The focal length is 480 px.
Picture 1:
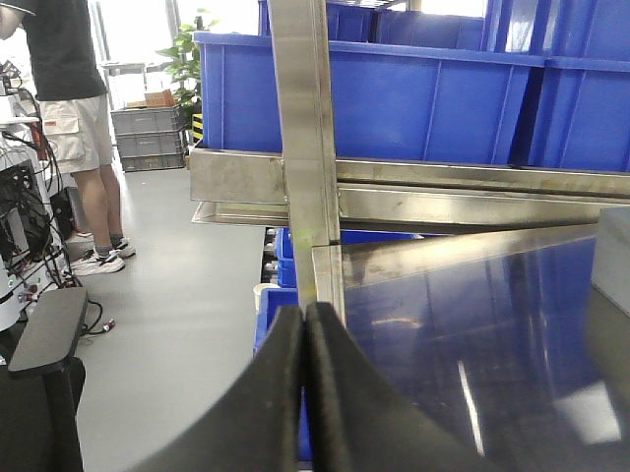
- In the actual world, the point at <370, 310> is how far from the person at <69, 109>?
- 80.3 inches
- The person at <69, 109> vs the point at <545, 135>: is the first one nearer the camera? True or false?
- false
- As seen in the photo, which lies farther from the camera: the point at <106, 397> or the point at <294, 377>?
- the point at <106, 397>
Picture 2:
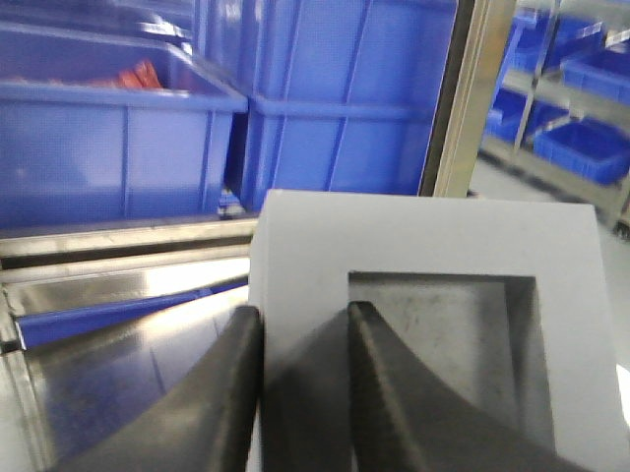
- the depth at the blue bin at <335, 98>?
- 27.2 inches
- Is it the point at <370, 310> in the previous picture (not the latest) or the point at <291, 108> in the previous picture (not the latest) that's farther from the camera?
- the point at <291, 108> in the previous picture (not the latest)
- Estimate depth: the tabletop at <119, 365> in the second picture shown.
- 19.6 inches
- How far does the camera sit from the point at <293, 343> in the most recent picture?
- 4.7 inches
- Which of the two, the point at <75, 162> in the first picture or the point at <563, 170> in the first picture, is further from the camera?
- the point at <75, 162> in the first picture
